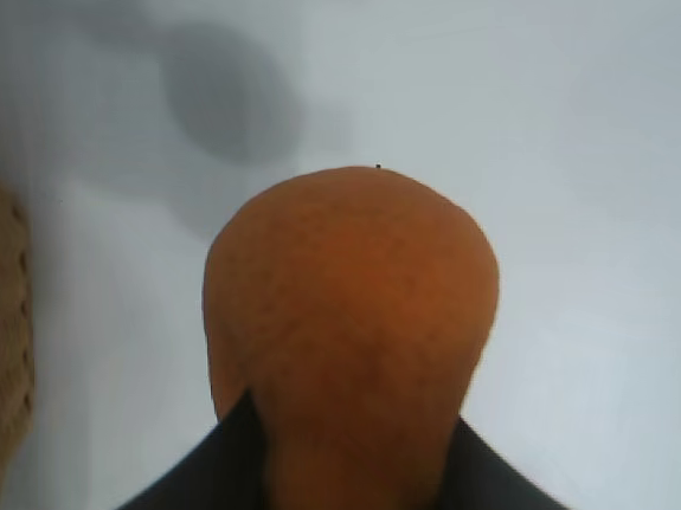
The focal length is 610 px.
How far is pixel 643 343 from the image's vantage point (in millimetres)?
286

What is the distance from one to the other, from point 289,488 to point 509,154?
0.734ft

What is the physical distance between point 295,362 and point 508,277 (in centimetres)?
21.6

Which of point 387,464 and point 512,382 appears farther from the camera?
point 512,382

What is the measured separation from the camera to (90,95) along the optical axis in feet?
0.916

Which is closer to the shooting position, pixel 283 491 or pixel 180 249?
pixel 283 491

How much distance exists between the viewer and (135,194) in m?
0.286

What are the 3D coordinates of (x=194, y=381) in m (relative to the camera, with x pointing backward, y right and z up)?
(-0.299, -0.072, -0.062)

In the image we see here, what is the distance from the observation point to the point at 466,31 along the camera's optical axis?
26.5 centimetres

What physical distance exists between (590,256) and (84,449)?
26.4 cm

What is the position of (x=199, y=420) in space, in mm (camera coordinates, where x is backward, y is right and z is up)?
(-302, -70, -82)

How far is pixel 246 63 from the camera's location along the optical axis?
0.273m

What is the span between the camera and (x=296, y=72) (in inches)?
10.72

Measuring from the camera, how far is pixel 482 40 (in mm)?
266

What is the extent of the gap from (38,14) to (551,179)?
24.3 centimetres

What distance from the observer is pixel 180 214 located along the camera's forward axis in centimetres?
28.7

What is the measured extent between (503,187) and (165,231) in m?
0.159

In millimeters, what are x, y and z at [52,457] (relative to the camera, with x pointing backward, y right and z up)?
(-309, -145, -102)

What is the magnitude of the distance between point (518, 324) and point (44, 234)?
22.9 cm

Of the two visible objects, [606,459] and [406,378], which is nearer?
[406,378]

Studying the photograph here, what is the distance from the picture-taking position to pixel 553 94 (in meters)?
0.269
